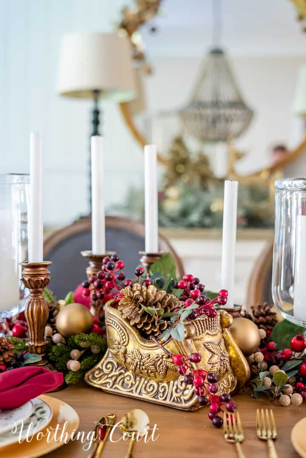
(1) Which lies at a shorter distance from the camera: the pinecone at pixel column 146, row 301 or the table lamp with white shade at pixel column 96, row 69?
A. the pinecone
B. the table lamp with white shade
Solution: A
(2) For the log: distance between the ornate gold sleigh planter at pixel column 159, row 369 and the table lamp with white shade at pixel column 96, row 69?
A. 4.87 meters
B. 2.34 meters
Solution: B
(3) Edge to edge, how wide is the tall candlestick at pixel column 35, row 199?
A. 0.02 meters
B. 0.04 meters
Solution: A
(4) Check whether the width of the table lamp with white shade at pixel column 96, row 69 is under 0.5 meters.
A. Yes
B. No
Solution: A
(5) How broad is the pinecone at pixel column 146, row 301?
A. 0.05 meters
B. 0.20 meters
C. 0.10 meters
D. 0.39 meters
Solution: C
